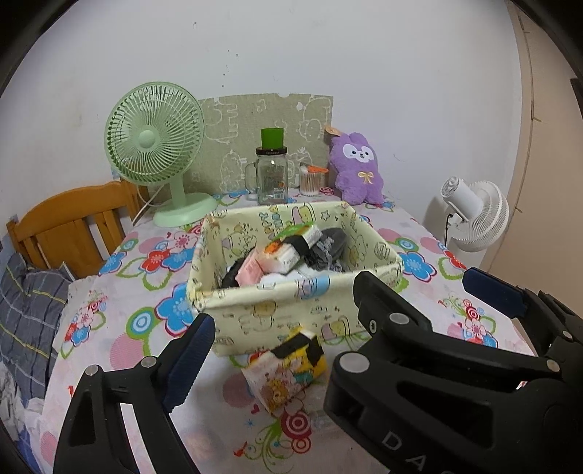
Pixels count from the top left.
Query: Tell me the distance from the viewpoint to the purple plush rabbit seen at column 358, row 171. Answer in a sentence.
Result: The depth of the purple plush rabbit seen at column 358, row 171 is 520 millimetres.
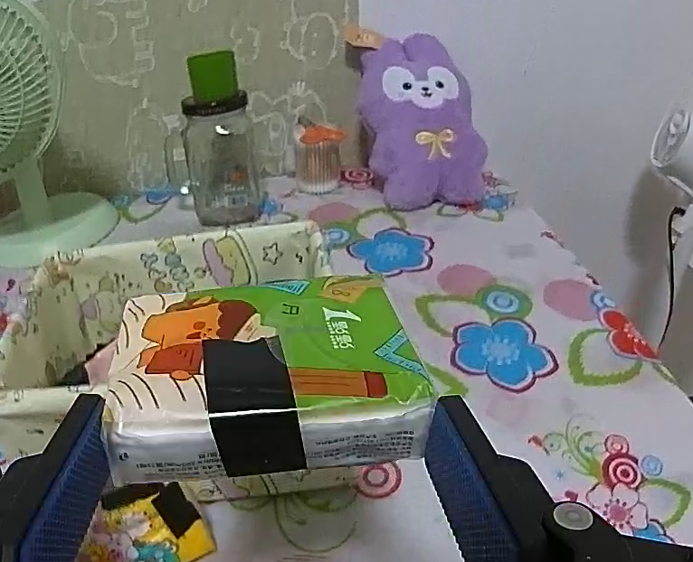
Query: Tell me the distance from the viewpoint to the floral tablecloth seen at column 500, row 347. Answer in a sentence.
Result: The depth of the floral tablecloth seen at column 500, row 347 is 407 millimetres.
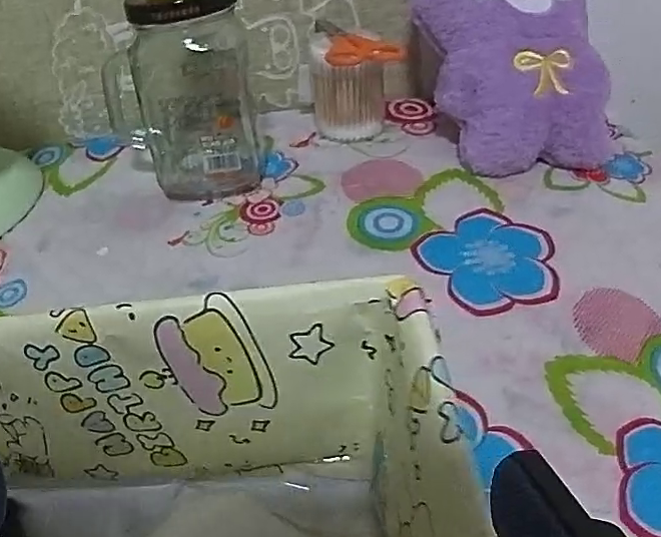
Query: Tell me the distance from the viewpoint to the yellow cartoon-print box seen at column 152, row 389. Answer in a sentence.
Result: The depth of the yellow cartoon-print box seen at column 152, row 389 is 192 millimetres.
